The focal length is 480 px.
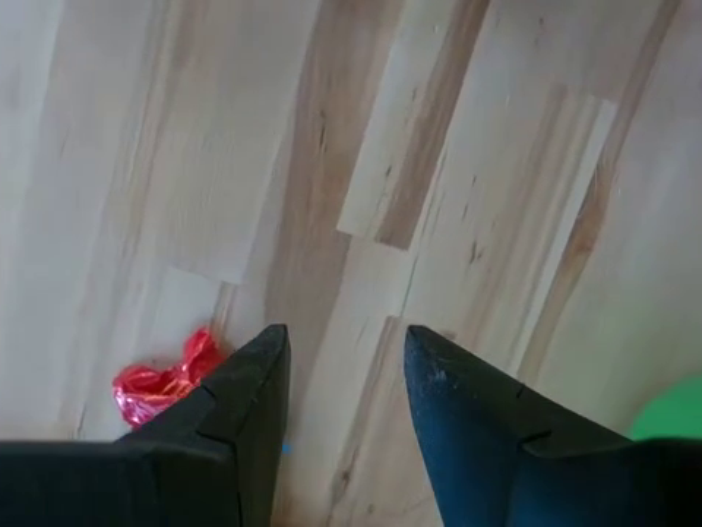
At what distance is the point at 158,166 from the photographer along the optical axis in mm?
263

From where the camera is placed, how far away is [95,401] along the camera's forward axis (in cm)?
28.0

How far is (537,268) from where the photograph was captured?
29.0 cm

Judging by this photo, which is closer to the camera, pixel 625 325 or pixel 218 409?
pixel 218 409

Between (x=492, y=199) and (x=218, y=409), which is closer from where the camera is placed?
(x=218, y=409)

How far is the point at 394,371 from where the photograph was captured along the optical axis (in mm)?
293

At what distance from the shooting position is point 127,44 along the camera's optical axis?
0.251 meters

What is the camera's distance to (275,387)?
80 mm

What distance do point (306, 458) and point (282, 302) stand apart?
0.103 metres

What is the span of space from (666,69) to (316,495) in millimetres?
325

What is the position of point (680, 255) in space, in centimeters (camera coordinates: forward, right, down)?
(29.6, 19.4, -0.5)

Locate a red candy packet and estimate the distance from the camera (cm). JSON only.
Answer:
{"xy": [163, 387], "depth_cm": 26.5}

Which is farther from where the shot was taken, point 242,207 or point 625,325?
point 625,325

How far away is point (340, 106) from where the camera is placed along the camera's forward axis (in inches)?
10.48

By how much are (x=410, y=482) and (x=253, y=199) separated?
0.667ft

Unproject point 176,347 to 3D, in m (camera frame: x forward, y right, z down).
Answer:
(0.279, -0.107, 0.051)

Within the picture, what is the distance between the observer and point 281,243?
0.275 metres

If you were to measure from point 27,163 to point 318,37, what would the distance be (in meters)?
0.181
